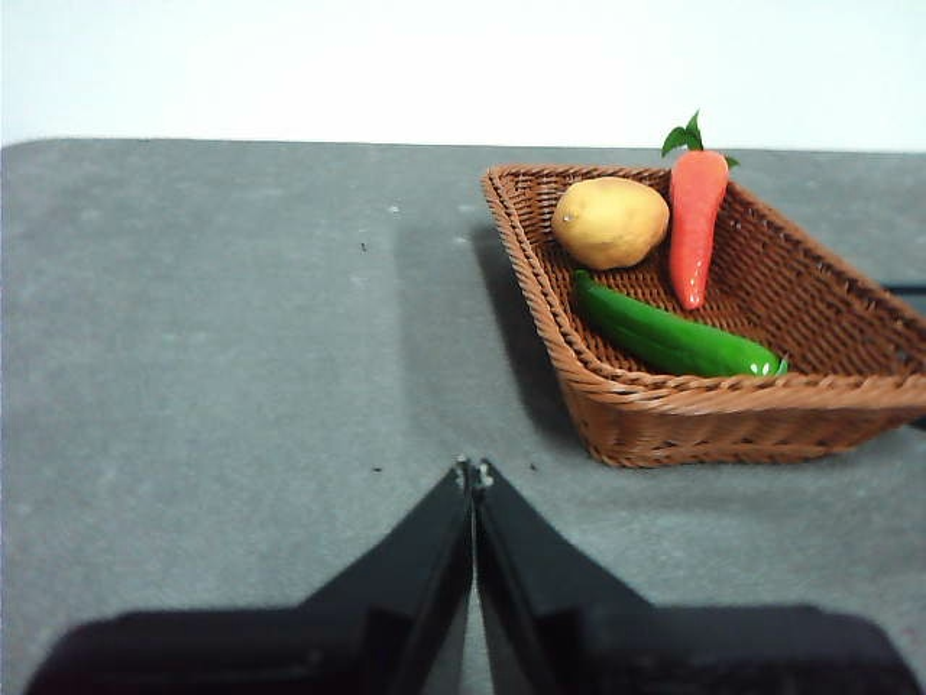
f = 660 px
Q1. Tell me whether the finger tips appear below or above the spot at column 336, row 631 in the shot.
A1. Above

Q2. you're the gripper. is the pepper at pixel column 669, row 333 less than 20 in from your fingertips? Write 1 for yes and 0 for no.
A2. 1

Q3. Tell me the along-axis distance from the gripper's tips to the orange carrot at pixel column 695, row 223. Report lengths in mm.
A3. 338 mm

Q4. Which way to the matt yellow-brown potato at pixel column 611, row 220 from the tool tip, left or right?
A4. Right

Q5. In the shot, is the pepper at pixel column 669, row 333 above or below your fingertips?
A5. Above

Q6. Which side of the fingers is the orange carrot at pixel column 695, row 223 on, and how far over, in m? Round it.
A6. 0.15 m to the right

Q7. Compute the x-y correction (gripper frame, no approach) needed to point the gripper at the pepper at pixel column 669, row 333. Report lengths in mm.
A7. 105 mm to the right, 44 mm down

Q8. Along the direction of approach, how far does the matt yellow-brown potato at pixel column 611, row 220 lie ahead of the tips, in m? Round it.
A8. 0.32 m

